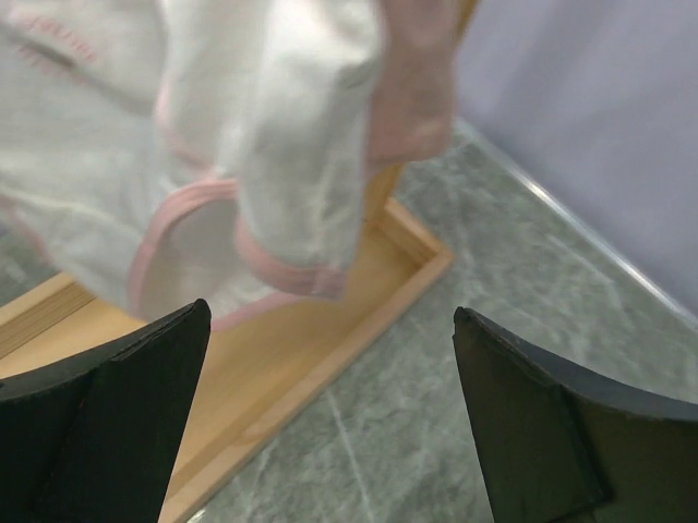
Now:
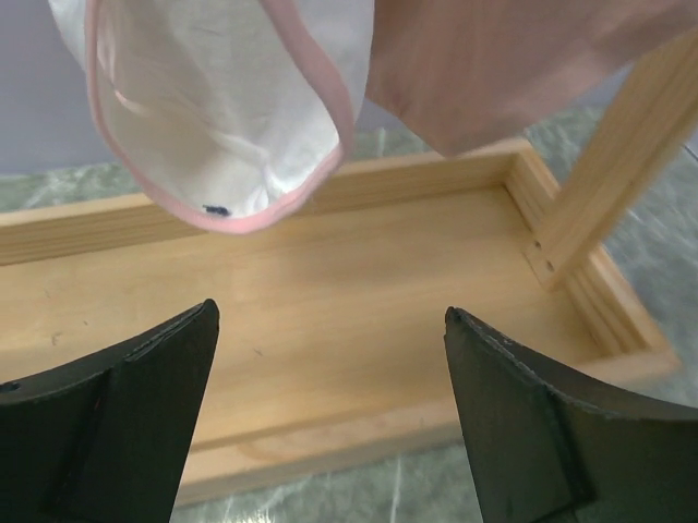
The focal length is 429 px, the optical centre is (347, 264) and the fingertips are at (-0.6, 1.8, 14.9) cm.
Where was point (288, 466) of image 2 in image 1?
[266, 436]
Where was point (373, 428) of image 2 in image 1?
[311, 382]
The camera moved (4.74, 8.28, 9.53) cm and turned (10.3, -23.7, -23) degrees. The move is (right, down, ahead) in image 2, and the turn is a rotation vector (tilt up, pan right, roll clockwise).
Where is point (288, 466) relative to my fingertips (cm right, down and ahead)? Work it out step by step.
Same point in image 1: (266, 436)
Lens distortion: small
Corrected for the turn = (266, 436) rotated by (-10.3, 23.7, 23) degrees = (361, 513)
Disparity in x = 361 - 288 = 73 px
Pixels from centre = 361 - 347 = 14 px
Depth = (focal length * move right - pixels from centre * move ahead) / disparity = (429 * 4.74 - 14 * 9.53) / 73 = (2033.46 - 133.42) / 73 = 1900.04 / 73 = 26.0 cm
Right of the camera: about -3.6 cm
Down from the camera: about 12.4 cm
Offset = (right, down, depth) - fingertips = (-3.6, 12.4, 26.0) - (-0.6, 1.8, 14.9) = (-3.0, 10.6, 11.1) cm
Between the fingers? no
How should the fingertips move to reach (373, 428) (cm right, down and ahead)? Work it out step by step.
Same point in image 1: (311, 382)
Lens distortion: small
Corrected for the turn = (311, 382) rotated by (-10.3, 23.7, 23) degrees = (427, 485)
Disparity in y = 485 - 428 = 57 px
Pixels from centre = 485 - 264 = 221 px
Depth = (focal length * move down - pixels from centre * move ahead) / disparity = (429 * 8.28 - 221 * 9.53) / 57 = (3552.12 - 2106.13) / 57 = 1445.99 / 57 = 25.4 cm
Right of the camera = (x - centre x) * depth / focal length = (373 - 347) * 25.4 / 429 = 1.5 cm
Down from the camera = (y - centre y) * depth / focal length = (428 - 264) * 25.4 / 429 = 9.7 cm
Offset = (right, down, depth) - fingertips = (1.5, 9.7, 25.4) - (-0.6, 1.8, 14.9) = (2.1, 7.9, 10.5) cm
Between the fingers? no
